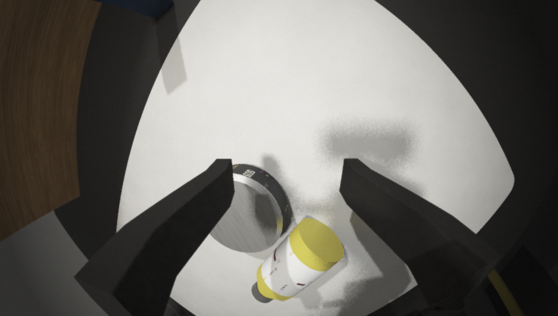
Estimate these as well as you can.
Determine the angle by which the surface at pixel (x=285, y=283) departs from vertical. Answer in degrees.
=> 82°
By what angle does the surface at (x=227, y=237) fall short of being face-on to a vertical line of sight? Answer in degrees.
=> 0°
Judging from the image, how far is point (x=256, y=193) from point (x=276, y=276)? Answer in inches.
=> 3 inches
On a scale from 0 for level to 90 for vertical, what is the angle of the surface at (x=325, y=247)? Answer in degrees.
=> 90°
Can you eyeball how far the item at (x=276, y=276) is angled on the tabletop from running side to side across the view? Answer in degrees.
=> 58°
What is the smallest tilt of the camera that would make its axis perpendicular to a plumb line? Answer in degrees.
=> 70°
